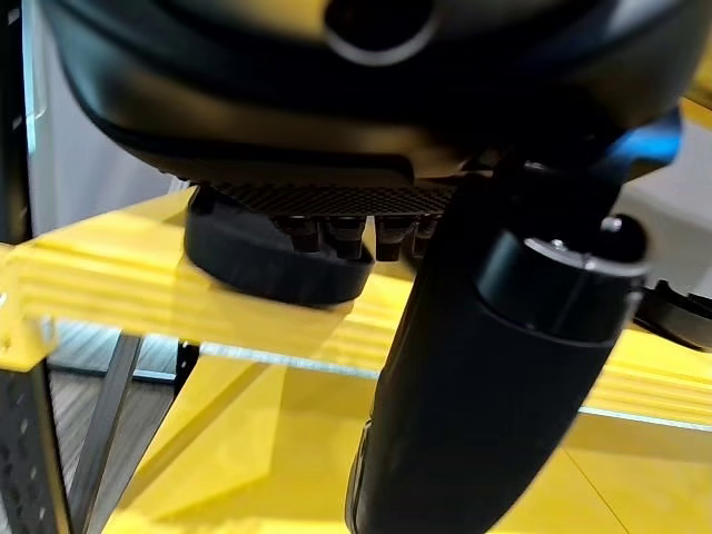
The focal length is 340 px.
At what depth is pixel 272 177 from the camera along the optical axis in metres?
0.07

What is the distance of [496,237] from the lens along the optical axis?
0.209 ft

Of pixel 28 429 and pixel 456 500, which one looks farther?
pixel 28 429

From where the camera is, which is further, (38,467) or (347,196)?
(38,467)

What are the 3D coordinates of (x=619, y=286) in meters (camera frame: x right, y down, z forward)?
(0.046, 0.001, 0.062)

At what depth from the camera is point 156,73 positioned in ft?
0.16

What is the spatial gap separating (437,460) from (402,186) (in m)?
0.07

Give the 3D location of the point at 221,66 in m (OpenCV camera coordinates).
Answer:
(-0.021, -0.030, 0.047)

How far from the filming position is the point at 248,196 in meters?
0.08

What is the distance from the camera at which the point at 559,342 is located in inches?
2.62

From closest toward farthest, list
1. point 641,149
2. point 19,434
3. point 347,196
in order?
point 641,149 < point 347,196 < point 19,434

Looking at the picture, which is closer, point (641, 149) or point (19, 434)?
point (641, 149)

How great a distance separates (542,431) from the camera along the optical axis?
76mm

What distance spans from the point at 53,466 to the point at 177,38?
473mm

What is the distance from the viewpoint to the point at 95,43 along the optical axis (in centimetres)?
4.4

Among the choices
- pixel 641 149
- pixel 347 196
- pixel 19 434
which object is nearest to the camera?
pixel 641 149

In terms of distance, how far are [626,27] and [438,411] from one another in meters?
0.08

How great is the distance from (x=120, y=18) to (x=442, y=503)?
4.60 inches

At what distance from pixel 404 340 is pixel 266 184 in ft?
0.16

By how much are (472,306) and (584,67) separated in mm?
43

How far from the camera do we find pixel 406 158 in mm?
60

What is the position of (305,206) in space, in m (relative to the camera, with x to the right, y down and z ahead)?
(-0.018, -0.020, 0.090)

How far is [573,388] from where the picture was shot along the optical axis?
0.07 metres
